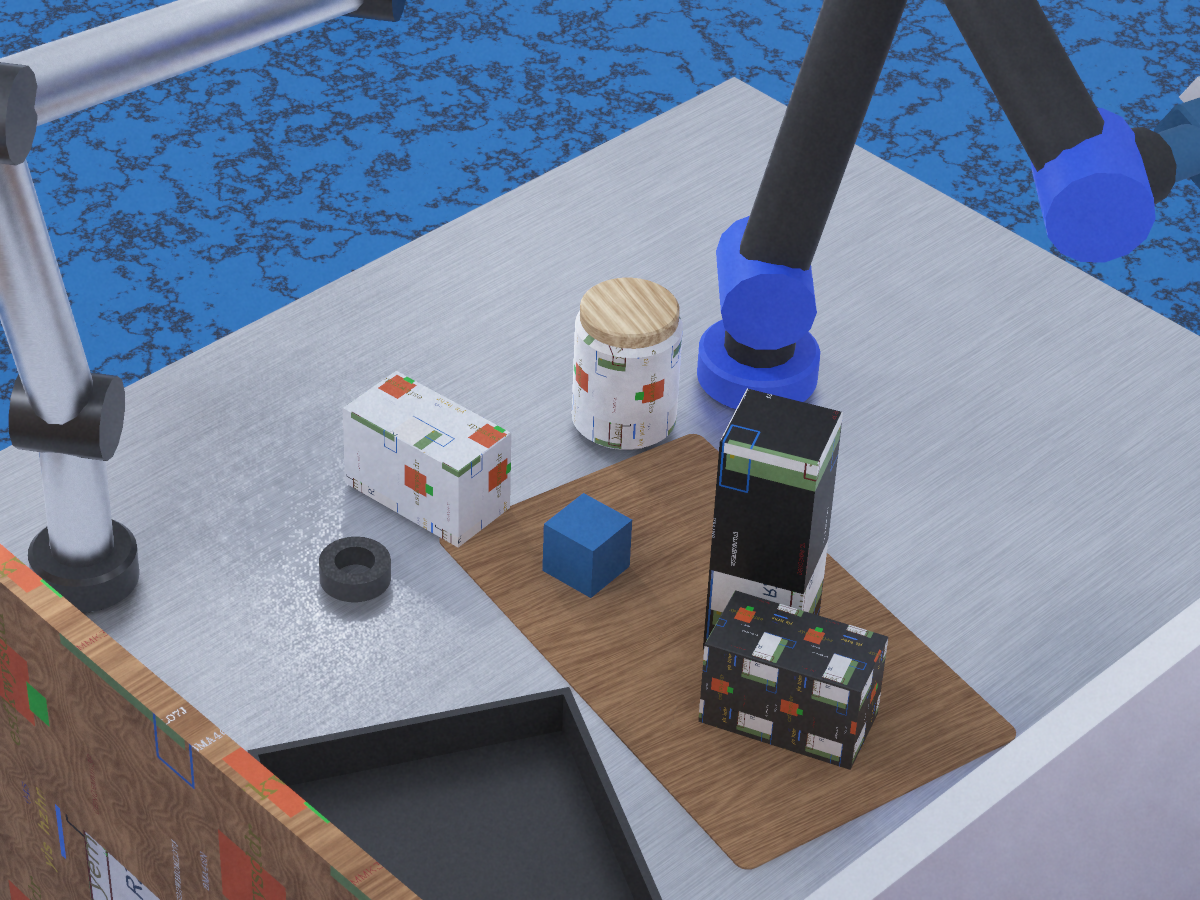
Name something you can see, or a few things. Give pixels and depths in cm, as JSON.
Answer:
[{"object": "block", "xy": [587, 545], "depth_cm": 218.0}]

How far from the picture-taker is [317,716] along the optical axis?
209.8 centimetres

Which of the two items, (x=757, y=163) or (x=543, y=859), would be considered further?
(x=757, y=163)

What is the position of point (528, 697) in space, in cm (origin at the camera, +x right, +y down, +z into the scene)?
(-5.3, 18.2, 206.3)

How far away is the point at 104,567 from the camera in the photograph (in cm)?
216.5

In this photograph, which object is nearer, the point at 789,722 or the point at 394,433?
the point at 789,722

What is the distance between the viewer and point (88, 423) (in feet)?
6.770

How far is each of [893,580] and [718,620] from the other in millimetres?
223

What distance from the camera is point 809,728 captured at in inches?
81.18

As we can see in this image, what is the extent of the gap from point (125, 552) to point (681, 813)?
19.19 inches

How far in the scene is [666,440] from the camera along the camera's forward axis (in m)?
2.364

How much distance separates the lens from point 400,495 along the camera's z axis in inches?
89.01

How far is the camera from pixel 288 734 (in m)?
2.082

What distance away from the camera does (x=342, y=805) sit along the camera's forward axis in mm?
2025

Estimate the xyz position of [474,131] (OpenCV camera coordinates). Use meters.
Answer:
(-0.195, -0.494, 4.350)

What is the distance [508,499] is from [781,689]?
336mm

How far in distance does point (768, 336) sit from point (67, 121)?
2.240m

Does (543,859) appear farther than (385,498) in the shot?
No
